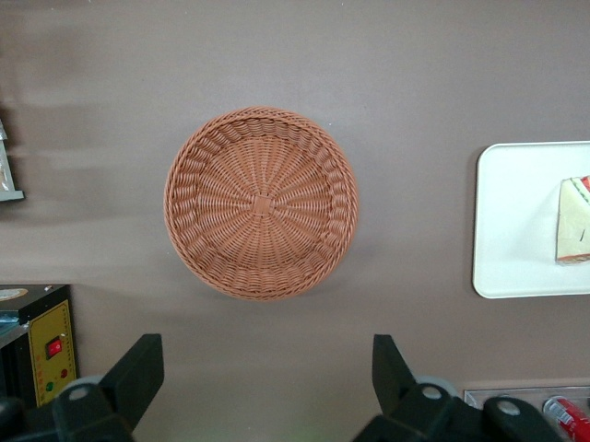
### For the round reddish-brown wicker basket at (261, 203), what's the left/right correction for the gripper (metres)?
My estimate is 0.044 m left.

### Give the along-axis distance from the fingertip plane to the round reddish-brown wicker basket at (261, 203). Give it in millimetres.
Estimated 427 mm.

